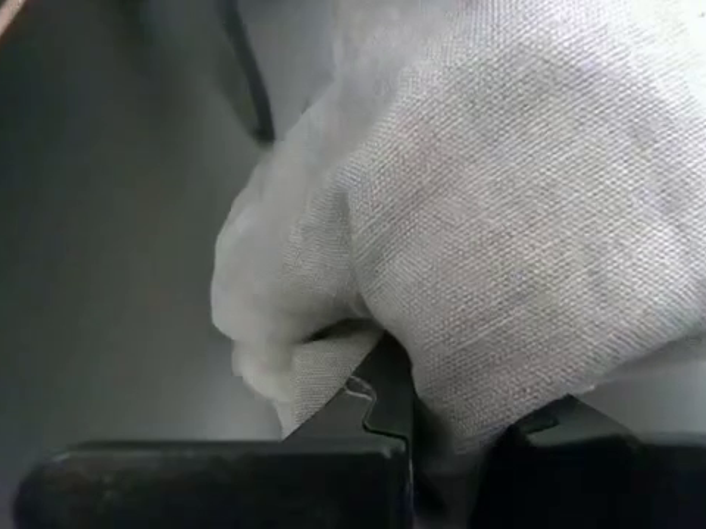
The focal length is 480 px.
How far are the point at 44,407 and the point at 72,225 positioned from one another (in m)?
0.11

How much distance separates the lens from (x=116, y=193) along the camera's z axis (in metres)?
0.32

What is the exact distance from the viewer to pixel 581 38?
0.234 ft

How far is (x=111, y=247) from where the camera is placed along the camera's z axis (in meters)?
0.30

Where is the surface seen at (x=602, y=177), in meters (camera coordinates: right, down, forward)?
(0.038, -0.013, 0.070)

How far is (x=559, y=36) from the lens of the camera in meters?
0.07

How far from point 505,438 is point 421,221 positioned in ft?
0.12

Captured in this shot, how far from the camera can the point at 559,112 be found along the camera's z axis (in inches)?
2.82

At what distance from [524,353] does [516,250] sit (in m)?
0.01

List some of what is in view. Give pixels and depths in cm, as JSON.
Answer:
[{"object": "towel", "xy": [469, 279], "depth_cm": 7.2}]

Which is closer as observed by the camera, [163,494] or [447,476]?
[163,494]

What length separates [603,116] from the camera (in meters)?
0.07

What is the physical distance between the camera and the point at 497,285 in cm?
7.1

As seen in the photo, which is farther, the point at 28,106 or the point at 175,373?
the point at 28,106

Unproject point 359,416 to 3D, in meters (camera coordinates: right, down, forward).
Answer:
(0.001, 0.020, 0.063)

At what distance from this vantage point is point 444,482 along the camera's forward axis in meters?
0.08

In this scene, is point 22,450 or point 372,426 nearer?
point 372,426

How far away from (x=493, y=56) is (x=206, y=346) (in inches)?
9.73
